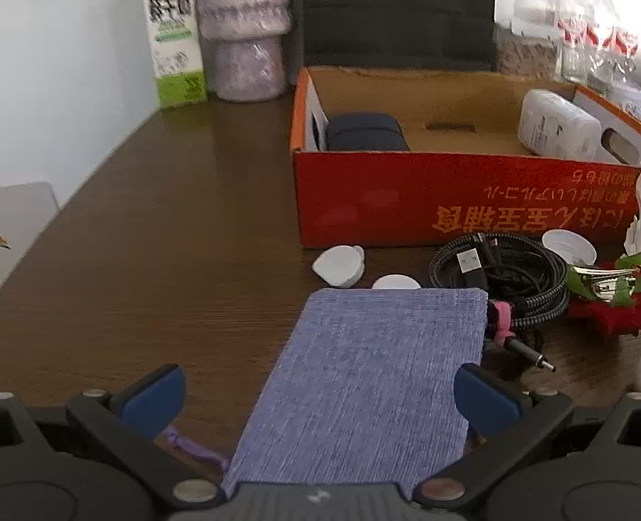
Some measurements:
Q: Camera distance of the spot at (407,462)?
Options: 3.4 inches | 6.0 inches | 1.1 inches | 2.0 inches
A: 6.0 inches
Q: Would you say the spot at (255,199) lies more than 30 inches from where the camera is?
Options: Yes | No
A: No
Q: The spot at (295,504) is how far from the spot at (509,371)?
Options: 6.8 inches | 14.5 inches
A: 6.8 inches
